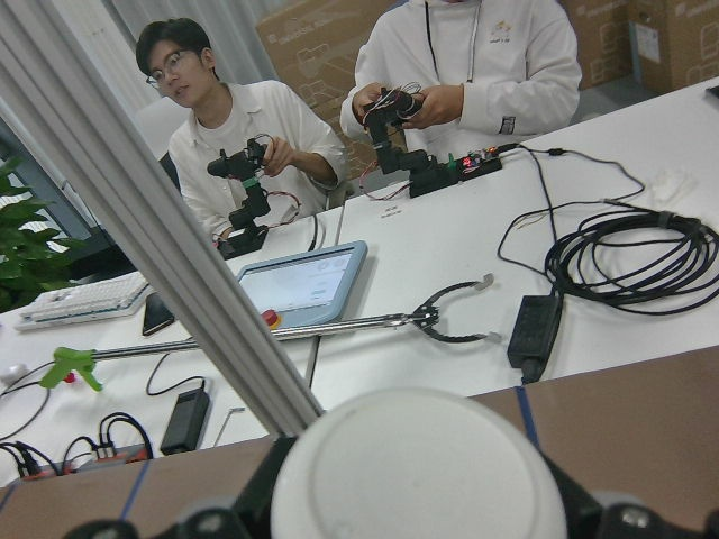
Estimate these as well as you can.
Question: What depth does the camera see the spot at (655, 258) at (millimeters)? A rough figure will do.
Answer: 703

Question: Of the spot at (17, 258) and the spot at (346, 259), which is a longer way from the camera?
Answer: spot at (17, 258)

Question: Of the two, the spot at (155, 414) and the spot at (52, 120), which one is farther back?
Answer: spot at (155, 414)

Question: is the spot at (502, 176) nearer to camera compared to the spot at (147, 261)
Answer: no

